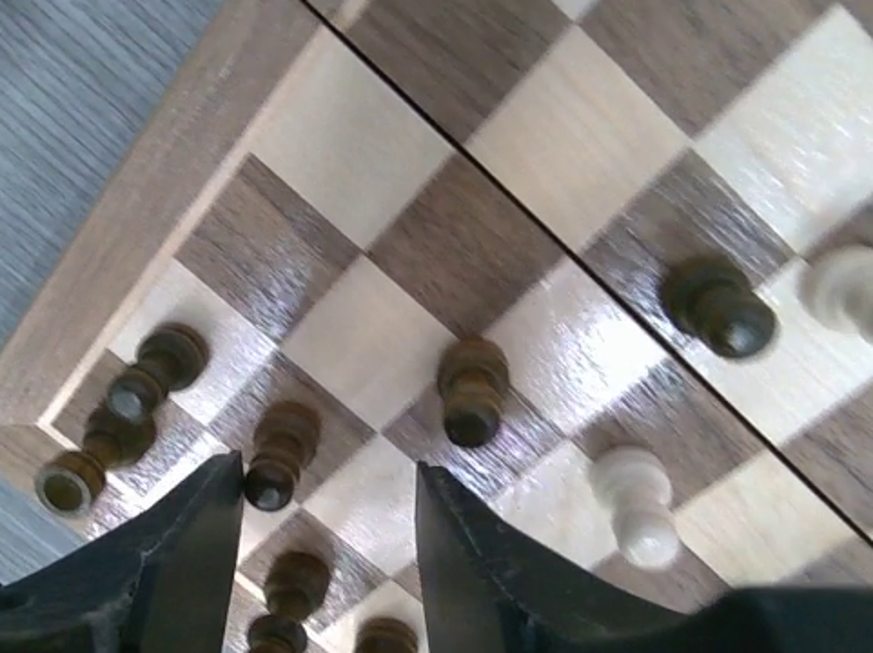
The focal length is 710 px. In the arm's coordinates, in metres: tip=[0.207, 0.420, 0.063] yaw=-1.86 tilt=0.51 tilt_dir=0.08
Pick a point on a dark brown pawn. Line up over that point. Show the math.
Dark brown pawn: at (293, 592)
Going straight down, the gripper lands at: (343, 436)
Offset right in the image ~ -0.010 m
Offset up in the image ~ -0.040 m
Image right, in the arm's axes = (cos(yaw), sin(yaw)) = (cos(-1.86), sin(-1.86)) = (-0.285, -0.958)
Image up, in the arm's axes = (-sin(yaw), cos(yaw)) = (0.958, -0.285)
Move = offset right * image right + offset up * image up = -0.010 * (-0.285, -0.958) + (-0.040) * (0.958, -0.285) = (-0.035, 0.021) m
New position = tip + move = (0.207, 0.420) + (-0.035, 0.021) = (0.172, 0.441) m
Length of the move = sqrt((-0.035)**2 + 0.021**2) = 0.041 m
Already lined up (within 0.02 m)? 0.041 >= 0.02, so no
